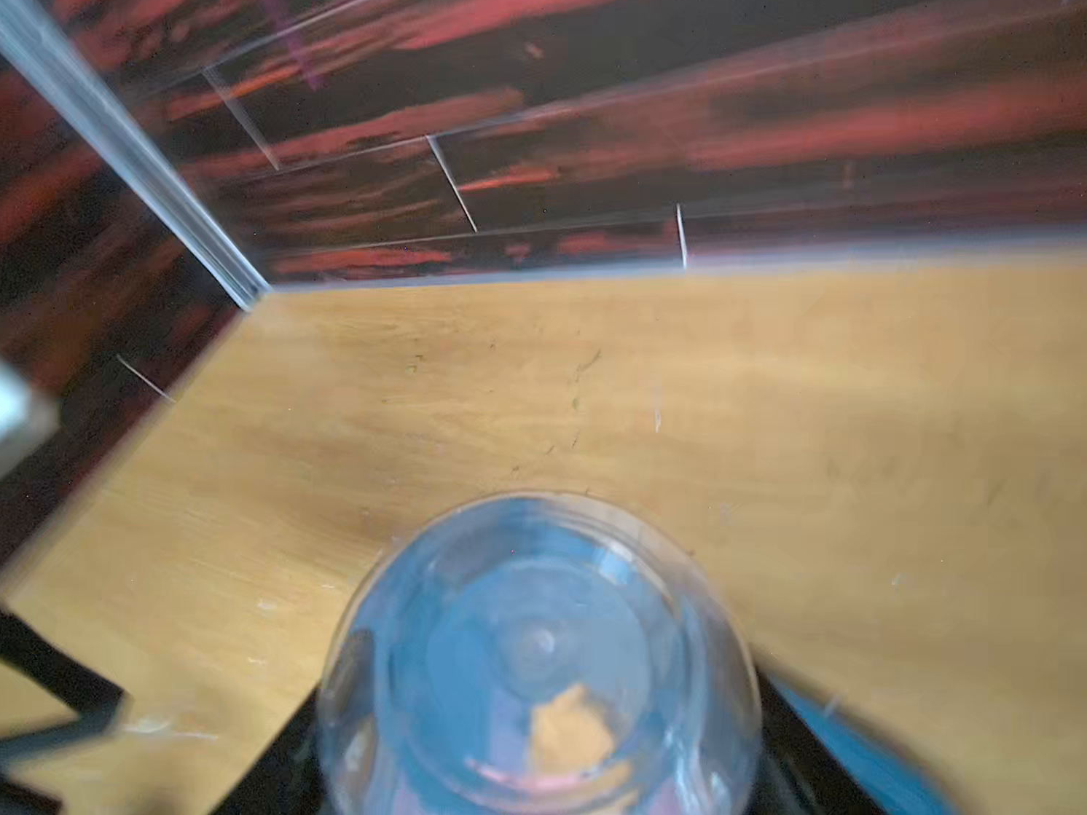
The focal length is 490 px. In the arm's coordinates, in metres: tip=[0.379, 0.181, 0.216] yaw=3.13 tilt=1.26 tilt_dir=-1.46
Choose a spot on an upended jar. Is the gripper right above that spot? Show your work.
Upended jar: at (485, 703)
Where the gripper would land: (685, 794)
Offset right in the picture: about 0.000 m
Offset up in the picture: about -0.011 m (measured parallel to the ground, though from here the point appears above the landing spot)
Picture right, in the arm's axes = (cos(yaw), sin(yaw)) = (cos(3.13), sin(3.13)) = (-1.000, 0.012)
Picture up, in the arm's axes = (-sin(yaw), cos(yaw)) = (-0.012, -1.000)
Move = offset right * picture right + offset up * picture up = 0.000 * (-1.000, 0.012) + (-0.011) * (-0.012, -1.000) = (0.000, 0.011) m
Target = tip + move = (0.379, 0.181) + (0.000, 0.011) = (0.379, 0.192) m
Distance to move = sqrt(0.000^2 + 0.011^2) = 0.011 m
Lined up (within 0.02 m)? 0.011 < 0.02, so yes
